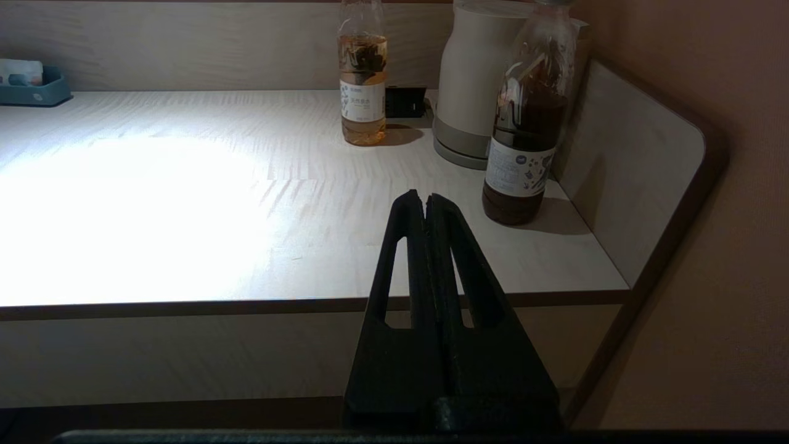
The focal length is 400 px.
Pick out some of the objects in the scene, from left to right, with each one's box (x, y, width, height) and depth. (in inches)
1. blue tray: [0, 66, 73, 41]; 26.8 in
2. amber liquid bottle: [338, 0, 49, 146]; 19.7 in
3. white electric kettle: [433, 0, 155, 170]; 18.1 in
4. amber liquid bottle: [482, 0, 94, 225]; 13.9 in

